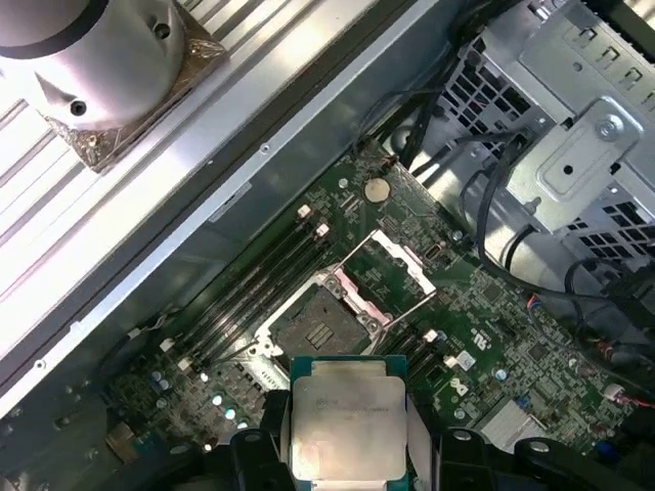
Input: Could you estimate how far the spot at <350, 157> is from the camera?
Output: Its depth is about 33.1 centimeters.
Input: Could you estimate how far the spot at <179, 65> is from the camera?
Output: Its depth is about 34.8 centimeters.
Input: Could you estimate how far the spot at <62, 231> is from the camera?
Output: Its depth is about 35.8 centimeters.
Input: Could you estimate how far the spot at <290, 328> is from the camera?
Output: Its depth is about 31.9 centimeters.
